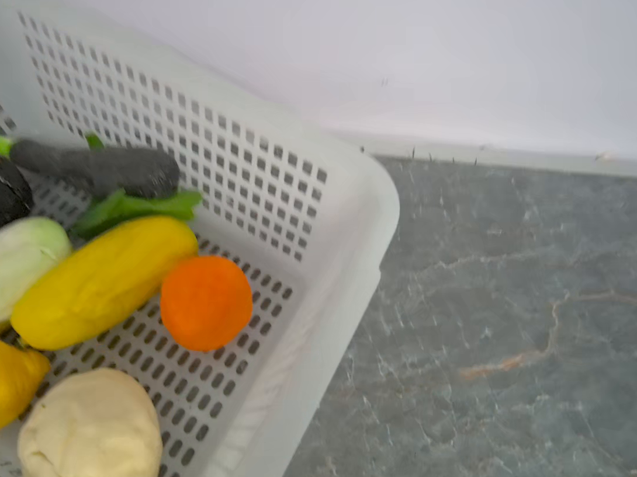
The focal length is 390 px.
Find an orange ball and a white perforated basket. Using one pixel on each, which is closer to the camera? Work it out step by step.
Orange ball: pixel (206, 303), depth: about 24.5 cm
White perforated basket: pixel (378, 225), depth: about 21.2 cm
Comparison: 21.2 < 24.5
Answer: white perforated basket
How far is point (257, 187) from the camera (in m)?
0.272
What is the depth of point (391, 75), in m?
0.346
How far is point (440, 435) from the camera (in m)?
0.273
